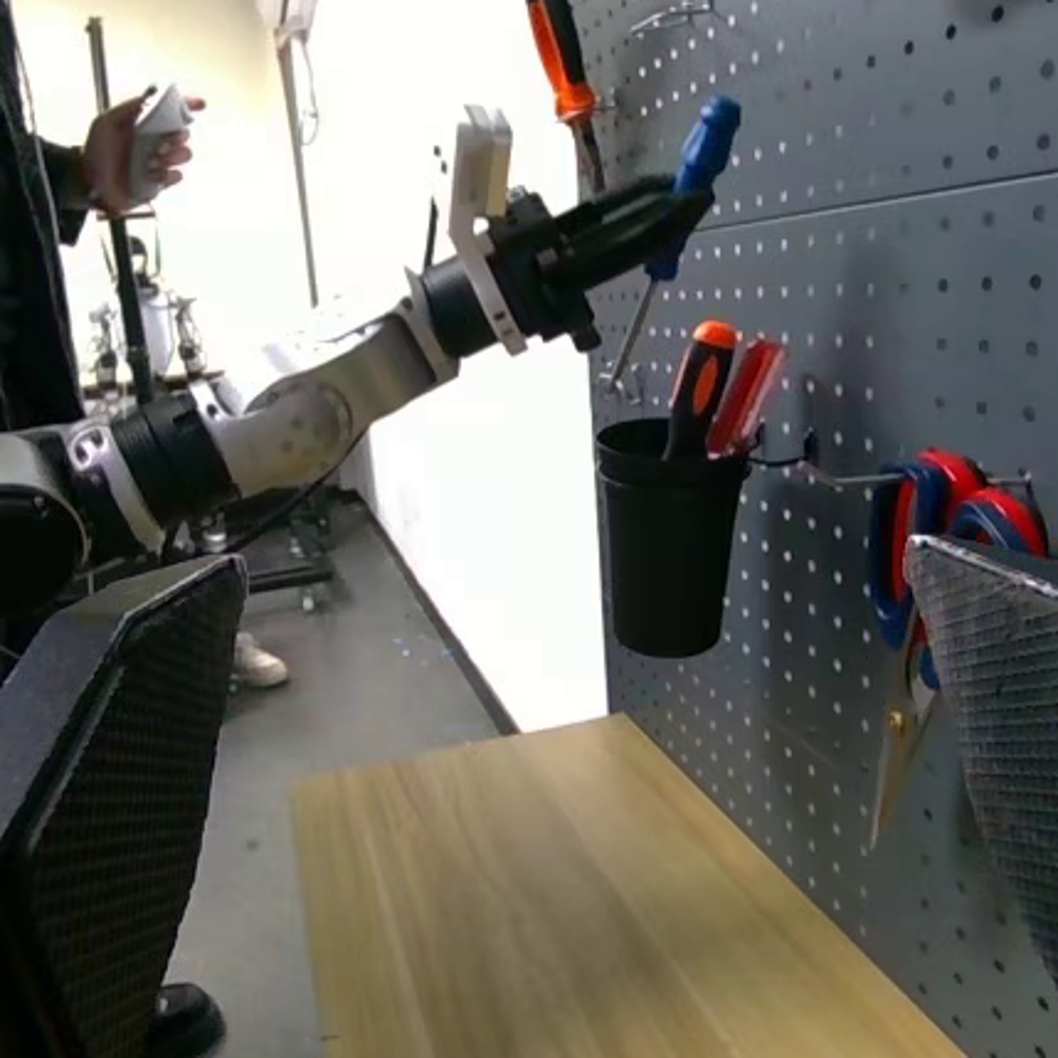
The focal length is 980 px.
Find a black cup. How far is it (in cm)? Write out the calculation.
Location: (681, 531)
Opposite edges: (611, 543), (731, 531)
Size in the image = sqrt((731 - 611)^2 + (543 - 531)^2) = 121 px
Actual size ≈ 6.5 cm
Depth = focal length * actual size / size in the image = 980 * 6.5 / 121 = 52.6 cm
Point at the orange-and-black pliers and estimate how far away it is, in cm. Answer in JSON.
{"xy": [548, 8], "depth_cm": 63.7}
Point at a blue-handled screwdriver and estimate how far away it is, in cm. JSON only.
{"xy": [709, 149], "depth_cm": 42.9}
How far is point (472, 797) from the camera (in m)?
0.721
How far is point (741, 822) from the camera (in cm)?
64.8
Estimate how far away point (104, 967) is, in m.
0.068
